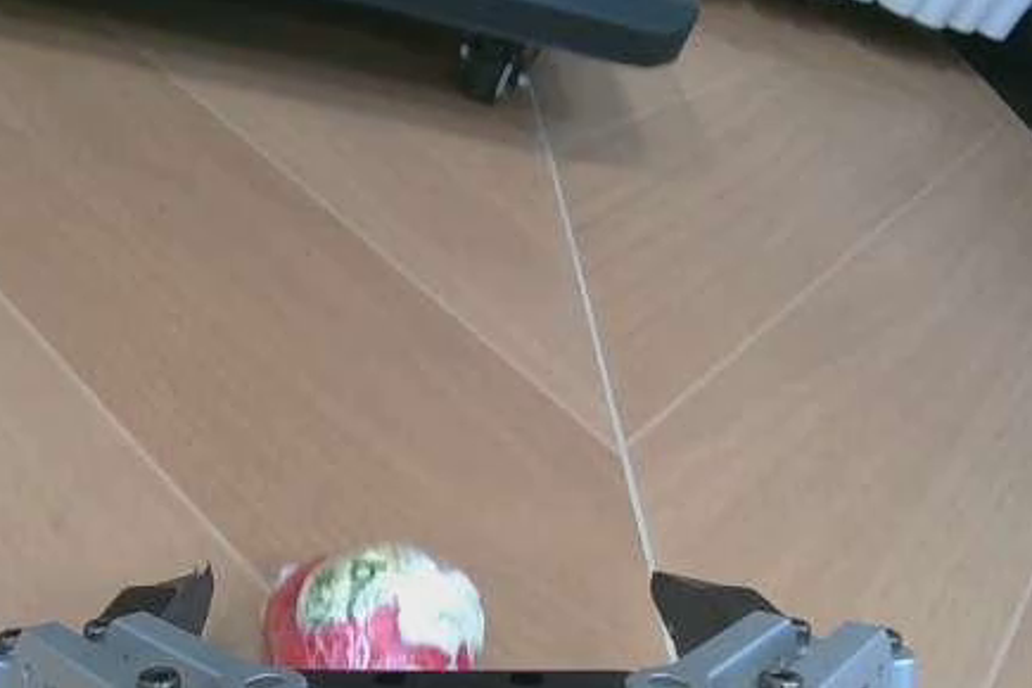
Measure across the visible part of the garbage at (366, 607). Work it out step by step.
Real size ≈ 5.2 cm
Endpoints: (269, 607), (482, 607)
Size in the image = 482 − 269 = 213 px
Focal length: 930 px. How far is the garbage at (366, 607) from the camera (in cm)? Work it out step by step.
Depth = focal length × real size ÷ size in the image = 930 × 5.2 ÷ 213 = 22.7 cm
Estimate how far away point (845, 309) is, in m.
0.46
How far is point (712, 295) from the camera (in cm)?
43.4
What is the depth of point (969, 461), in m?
0.40
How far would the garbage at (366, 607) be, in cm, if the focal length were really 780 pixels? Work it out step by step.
Depth = focal length × real size ÷ size in the image = 780 × 5.2 ÷ 213 = 19.0 cm
